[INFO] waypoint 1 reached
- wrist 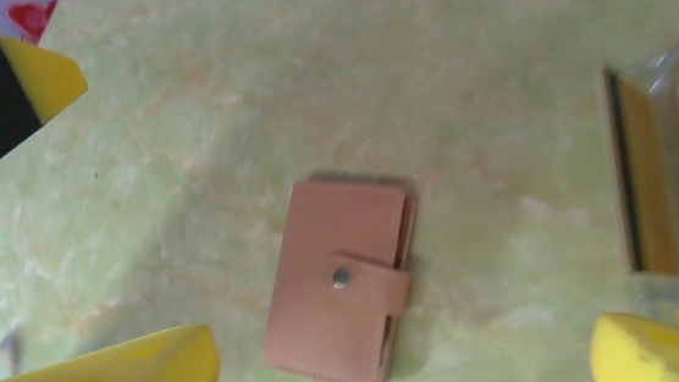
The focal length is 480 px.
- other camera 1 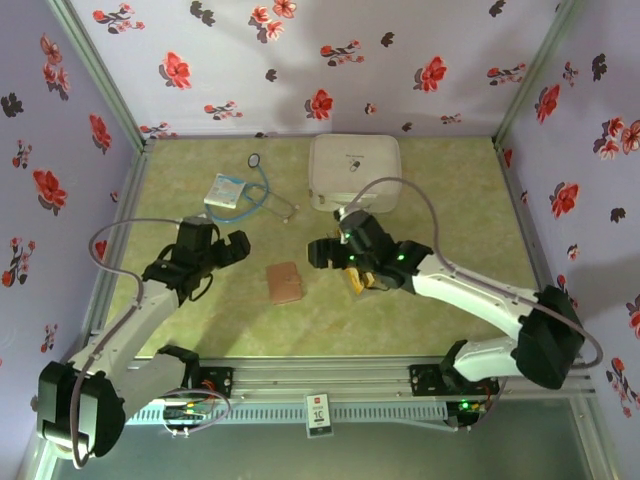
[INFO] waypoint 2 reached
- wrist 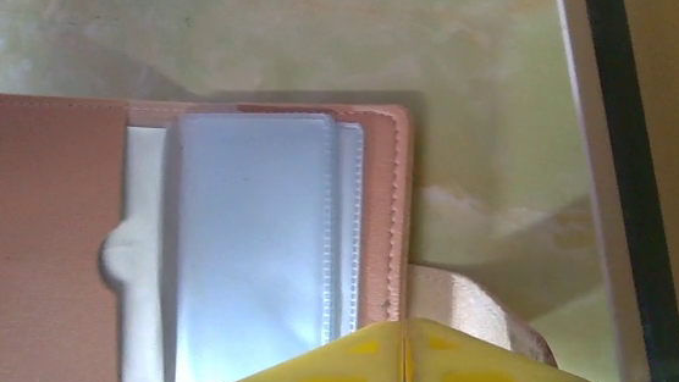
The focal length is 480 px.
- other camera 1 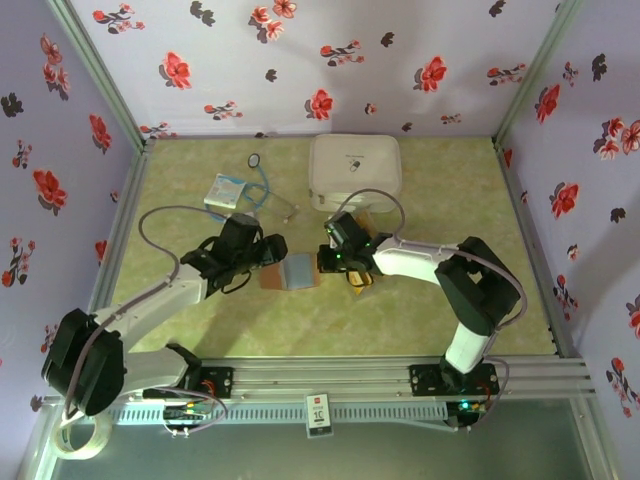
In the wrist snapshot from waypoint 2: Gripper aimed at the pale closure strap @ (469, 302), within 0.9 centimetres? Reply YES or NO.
NO
